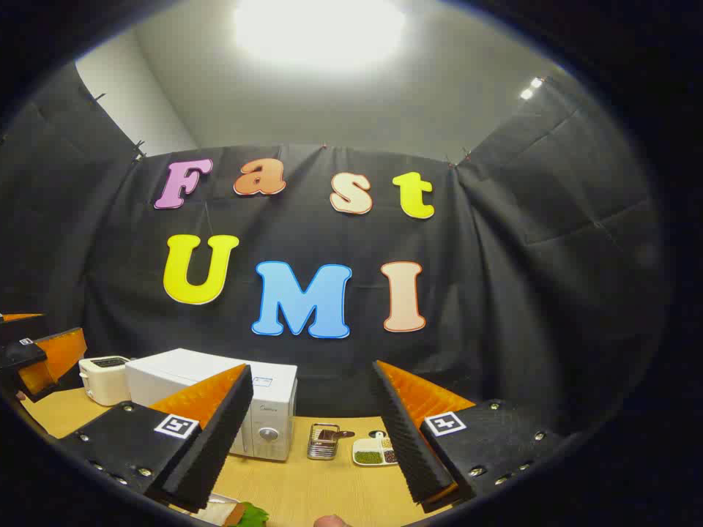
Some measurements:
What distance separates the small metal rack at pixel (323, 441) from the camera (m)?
0.446m
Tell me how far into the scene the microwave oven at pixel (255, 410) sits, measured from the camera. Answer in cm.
35.6cm
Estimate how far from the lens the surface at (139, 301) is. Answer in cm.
65.5cm
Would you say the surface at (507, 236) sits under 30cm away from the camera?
Nope
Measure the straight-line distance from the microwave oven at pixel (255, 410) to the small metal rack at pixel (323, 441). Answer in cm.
25.0cm
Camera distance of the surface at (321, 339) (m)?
0.796m
